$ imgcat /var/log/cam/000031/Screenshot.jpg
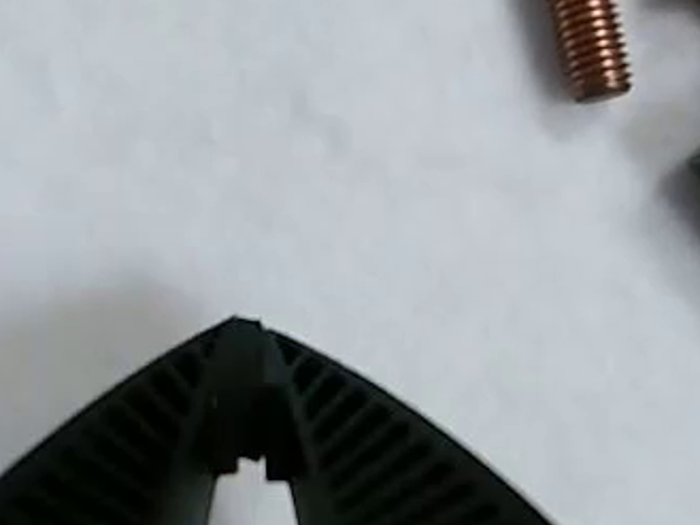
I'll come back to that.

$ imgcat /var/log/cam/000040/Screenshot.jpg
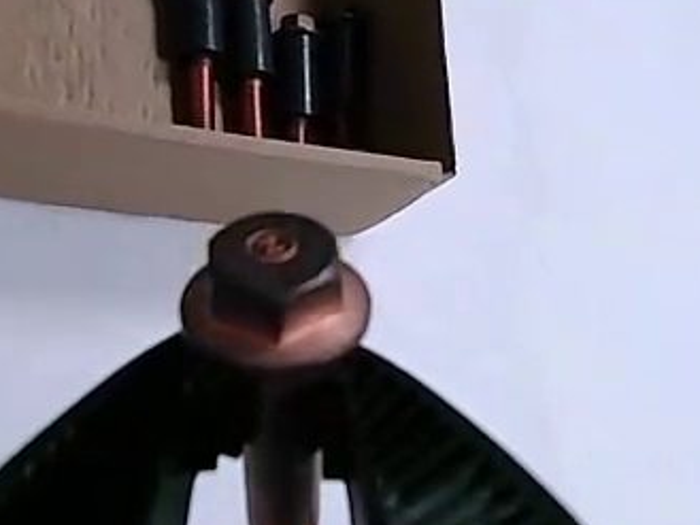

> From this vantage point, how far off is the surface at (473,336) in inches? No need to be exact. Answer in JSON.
{"estimate_in": 16}
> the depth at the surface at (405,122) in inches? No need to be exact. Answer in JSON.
{"estimate_in": 14}
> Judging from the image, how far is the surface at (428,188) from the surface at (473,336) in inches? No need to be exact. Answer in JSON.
{"estimate_in": 3}
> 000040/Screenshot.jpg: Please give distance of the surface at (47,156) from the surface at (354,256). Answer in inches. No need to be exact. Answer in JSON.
{"estimate_in": 5}
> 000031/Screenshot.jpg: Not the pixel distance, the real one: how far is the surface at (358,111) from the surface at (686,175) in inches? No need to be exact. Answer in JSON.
{"estimate_in": 2}
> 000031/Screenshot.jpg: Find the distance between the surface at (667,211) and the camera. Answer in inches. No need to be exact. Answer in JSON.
{"estimate_in": 6}
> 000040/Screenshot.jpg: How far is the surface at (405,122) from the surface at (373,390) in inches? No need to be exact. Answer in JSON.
{"estimate_in": 10}
